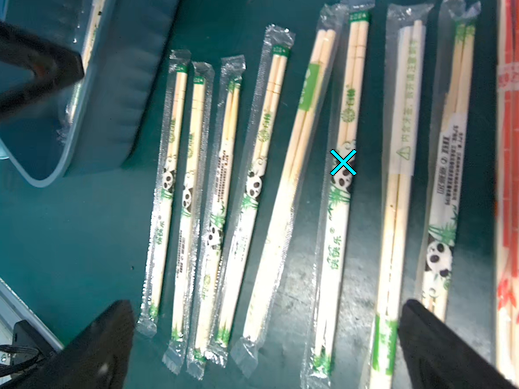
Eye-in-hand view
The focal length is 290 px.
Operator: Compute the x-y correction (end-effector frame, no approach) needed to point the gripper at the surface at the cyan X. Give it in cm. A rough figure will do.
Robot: Right: 5 cm, then up: 1 cm
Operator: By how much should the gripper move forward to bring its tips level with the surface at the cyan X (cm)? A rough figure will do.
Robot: 9 cm
